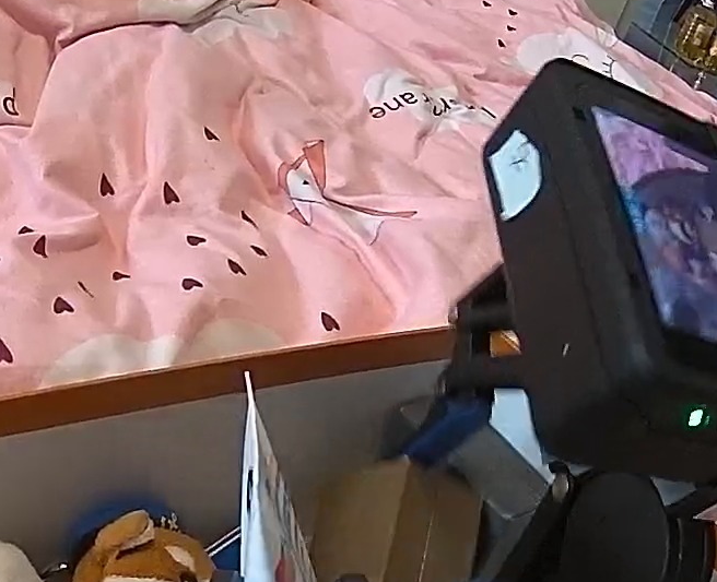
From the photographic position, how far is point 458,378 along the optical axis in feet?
0.910

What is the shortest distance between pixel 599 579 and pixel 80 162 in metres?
0.416

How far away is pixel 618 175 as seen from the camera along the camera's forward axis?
157 mm

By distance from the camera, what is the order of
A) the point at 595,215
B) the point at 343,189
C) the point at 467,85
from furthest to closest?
the point at 467,85 → the point at 343,189 → the point at 595,215

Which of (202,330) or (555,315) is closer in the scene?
(555,315)

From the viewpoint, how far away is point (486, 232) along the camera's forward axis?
51.9cm

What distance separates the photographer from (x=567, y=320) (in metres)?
0.147

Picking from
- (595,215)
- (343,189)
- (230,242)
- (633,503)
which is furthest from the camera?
(343,189)

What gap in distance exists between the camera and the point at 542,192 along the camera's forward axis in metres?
0.164

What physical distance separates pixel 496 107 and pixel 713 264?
701mm

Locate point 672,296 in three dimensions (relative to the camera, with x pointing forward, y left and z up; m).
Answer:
(0.141, -0.057, 0.000)

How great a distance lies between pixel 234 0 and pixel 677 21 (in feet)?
12.634

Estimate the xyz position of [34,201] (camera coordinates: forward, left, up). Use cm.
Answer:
(47.2, 19.7, 5.9)

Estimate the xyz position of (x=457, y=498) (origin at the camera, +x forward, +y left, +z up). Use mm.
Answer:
(307, -39, -80)

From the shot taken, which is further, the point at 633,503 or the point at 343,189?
the point at 343,189

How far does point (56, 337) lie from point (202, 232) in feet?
0.498

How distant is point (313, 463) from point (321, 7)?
716 millimetres

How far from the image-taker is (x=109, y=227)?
48.6 centimetres

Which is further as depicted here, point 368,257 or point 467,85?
point 467,85

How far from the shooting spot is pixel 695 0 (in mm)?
3912

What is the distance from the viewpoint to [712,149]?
18.3 cm

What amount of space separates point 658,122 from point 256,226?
374mm

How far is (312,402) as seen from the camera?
0.332 m
